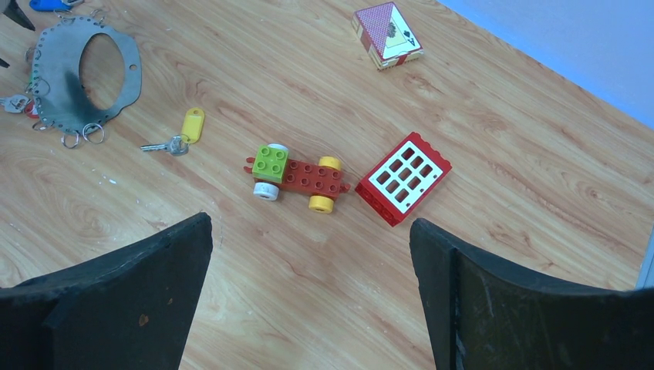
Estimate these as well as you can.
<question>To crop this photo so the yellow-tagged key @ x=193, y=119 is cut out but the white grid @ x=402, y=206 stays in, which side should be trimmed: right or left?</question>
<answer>left</answer>
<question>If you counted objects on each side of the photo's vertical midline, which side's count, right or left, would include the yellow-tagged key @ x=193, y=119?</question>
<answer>left</answer>
